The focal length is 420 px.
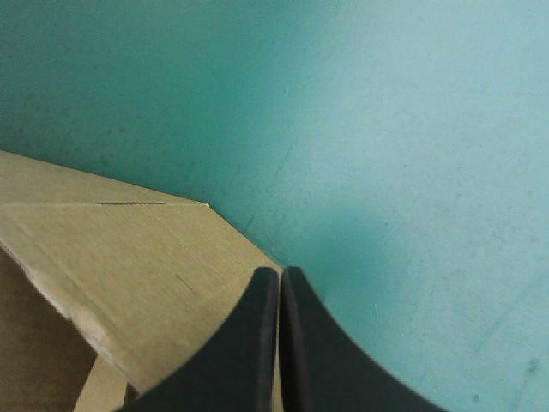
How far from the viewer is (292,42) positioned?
0.285m

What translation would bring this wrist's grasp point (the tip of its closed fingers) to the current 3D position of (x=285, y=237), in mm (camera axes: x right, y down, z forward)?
(6, 2, 156)

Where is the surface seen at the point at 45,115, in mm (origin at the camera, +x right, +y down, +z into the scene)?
(-168, -52, 315)

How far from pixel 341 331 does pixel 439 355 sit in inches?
8.16

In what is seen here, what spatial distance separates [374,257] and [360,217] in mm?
27

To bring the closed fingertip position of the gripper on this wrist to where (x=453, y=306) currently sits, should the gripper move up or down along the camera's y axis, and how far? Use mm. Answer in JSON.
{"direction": "down", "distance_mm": 41}

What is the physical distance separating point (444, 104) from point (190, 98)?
0.168 m

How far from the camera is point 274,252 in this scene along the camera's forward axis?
280mm

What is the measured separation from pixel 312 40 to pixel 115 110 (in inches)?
5.80

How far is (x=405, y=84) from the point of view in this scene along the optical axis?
27.1 centimetres

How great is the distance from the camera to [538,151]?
10.08 inches

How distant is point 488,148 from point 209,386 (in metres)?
0.247

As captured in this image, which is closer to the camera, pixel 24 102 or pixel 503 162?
pixel 503 162

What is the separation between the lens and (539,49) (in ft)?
0.850

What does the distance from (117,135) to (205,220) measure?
0.340ft

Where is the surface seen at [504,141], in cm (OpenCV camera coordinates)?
(14.0, -2.7, 26.0)

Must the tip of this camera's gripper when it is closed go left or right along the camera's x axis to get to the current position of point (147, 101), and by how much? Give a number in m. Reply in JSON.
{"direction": "left", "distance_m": 0.090}

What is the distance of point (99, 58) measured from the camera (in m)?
0.310

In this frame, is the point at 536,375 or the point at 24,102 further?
the point at 24,102

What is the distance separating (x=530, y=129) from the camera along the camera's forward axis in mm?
257

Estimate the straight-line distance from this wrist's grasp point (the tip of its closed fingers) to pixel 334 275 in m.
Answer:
0.157

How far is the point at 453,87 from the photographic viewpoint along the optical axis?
0.266 m

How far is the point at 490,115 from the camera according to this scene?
26.2 cm

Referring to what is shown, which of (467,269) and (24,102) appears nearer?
(467,269)

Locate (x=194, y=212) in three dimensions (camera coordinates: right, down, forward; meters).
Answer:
(-0.047, 0.016, 0.250)
